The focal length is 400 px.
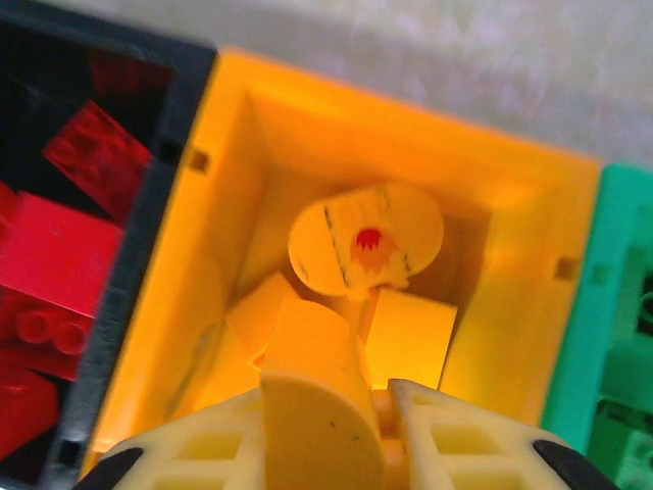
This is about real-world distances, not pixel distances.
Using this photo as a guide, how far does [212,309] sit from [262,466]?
9.8 cm

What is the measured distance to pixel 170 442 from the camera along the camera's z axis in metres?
0.07

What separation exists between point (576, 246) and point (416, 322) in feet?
0.21

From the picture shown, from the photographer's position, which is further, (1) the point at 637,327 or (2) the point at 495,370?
(1) the point at 637,327

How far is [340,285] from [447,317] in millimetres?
44

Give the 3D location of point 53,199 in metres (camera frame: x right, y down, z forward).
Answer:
(-0.131, -0.022, 0.187)

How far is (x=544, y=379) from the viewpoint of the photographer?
11.4cm

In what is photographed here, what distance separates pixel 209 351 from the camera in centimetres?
16.8

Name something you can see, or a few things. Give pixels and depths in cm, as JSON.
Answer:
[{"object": "orange container", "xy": [515, 194], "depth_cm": 13.4}, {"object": "orange-yellow curved lego", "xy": [311, 408], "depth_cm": 5.7}]

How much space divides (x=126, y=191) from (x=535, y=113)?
0.20m

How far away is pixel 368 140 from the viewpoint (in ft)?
0.41

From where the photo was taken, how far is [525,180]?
0.399ft

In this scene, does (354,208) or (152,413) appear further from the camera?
(354,208)

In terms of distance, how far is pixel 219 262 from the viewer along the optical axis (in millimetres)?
142

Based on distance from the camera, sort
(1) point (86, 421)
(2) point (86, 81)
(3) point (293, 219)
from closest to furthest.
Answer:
(1) point (86, 421), (2) point (86, 81), (3) point (293, 219)

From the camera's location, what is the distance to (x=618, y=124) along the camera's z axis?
0.20 metres

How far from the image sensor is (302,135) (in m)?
0.14

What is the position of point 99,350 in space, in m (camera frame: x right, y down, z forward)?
(-0.065, 0.030, 0.111)
